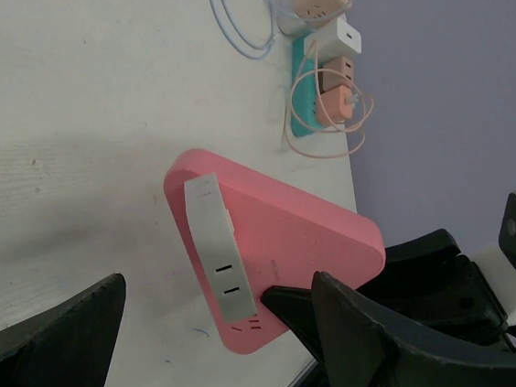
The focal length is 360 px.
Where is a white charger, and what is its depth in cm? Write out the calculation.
Position in the image: (338, 39)
Edges: (318, 53), (357, 30)
Size in pixels = √((357 - 318)² + (53 - 30)²) = 45 px
Actual size ≈ 6.0 cm
Distance from the camera = focal length · actual size / size in pixels = 360 · 6.0 / 45 = 48.0 cm
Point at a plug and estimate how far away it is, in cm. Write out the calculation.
Position in the image: (338, 102)
Edges: (316, 114), (350, 99)
Size in pixels = √((350 - 316)² + (114 - 99)²) = 37 px
Actual size ≈ 4.8 cm
Distance from the camera = focal length · actual size / size in pixels = 360 · 4.8 / 37 = 46.7 cm
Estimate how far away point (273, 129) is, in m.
0.464
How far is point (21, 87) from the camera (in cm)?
23.1
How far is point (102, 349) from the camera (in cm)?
12.0
